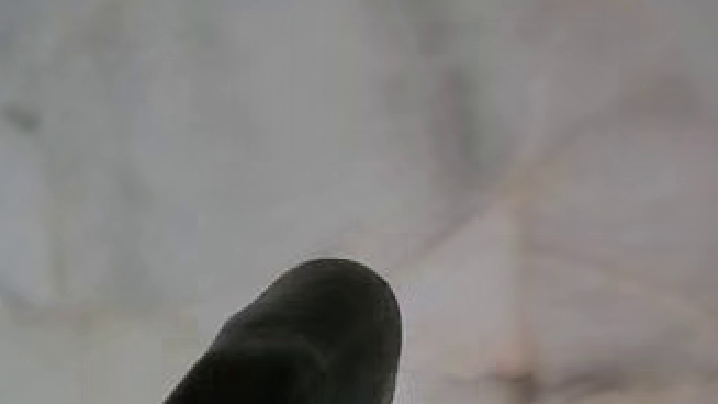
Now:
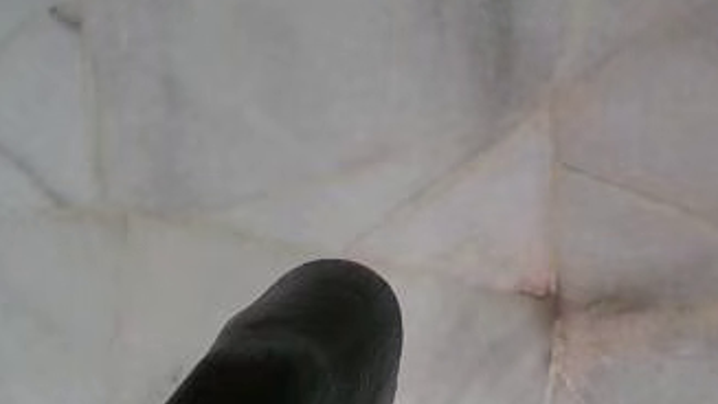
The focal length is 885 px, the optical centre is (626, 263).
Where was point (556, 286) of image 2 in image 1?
[529, 368]
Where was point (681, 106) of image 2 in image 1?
[645, 182]
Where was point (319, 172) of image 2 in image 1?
[283, 262]
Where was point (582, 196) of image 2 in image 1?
[550, 276]
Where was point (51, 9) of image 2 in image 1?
[5, 110]
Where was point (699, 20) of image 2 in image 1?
[658, 97]
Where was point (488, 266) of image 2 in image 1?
[458, 351]
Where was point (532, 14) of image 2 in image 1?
[491, 96]
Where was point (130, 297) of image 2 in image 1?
[93, 397]
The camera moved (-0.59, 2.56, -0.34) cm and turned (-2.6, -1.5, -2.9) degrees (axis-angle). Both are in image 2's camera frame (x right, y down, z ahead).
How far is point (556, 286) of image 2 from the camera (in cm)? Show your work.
In image 1: (529, 368)
Lens distortion: small
Corrected for the turn = (529, 368) rotated by (2.6, 1.5, 2.9) degrees = (549, 323)
Parallax in y = 323 − 286 = 37 px
Pixels from centre = 323 − 263 = 60 px
Depth = (focal length × move down − pixels from centre × move ahead) ÷ parallax = (885 × 2.56 − 60 × (-0.34)) ÷ 37 = (2265.6 − (-20.4)) ÷ 37 = 2286 ÷ 37 = 61.8 cm
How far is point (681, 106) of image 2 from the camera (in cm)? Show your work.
In image 1: (645, 182)
Lens distortion: small
Corrected for the turn = (645, 182) rotated by (2.6, 1.5, 2.9) degrees = (673, 143)
Parallax in y = 143 − 106 = 37 px
Pixels from centre = 143 − 263 = -120 px
Depth = (focal length × move down − pixels from centre × move ahead) ÷ parallax = (885 × 2.56 − (-120) × (-0.34)) ÷ 37 = (2265.6 − 40.8) ÷ 37 = 2224.8 ÷ 37 = 60.1 cm
